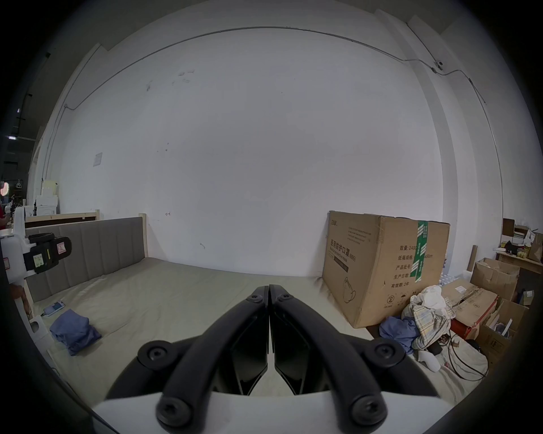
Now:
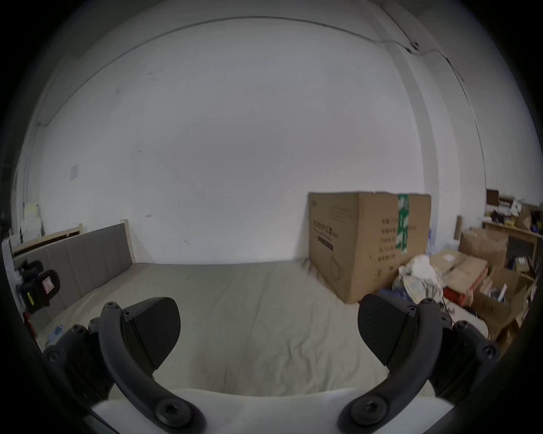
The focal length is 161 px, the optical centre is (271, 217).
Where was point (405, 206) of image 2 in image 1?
[423, 233]
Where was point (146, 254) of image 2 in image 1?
[160, 250]
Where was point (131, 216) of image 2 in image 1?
[149, 212]
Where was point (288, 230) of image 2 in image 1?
[305, 247]
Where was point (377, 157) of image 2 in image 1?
[400, 181]
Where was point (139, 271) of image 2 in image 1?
[151, 266]
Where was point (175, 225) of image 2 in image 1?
[193, 227]
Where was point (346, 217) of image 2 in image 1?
[365, 240]
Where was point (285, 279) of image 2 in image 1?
[296, 295]
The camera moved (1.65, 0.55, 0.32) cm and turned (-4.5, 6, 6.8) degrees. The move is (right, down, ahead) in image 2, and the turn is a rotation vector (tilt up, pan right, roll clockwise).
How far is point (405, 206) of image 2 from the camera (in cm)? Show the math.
Same point in image 1: (423, 233)
Lens distortion: too large to triangulate
Depth ~ 55.6 cm
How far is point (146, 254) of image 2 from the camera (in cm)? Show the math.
Same point in image 1: (160, 250)
Lens distortion: too large to triangulate
Depth ~ 107.3 cm
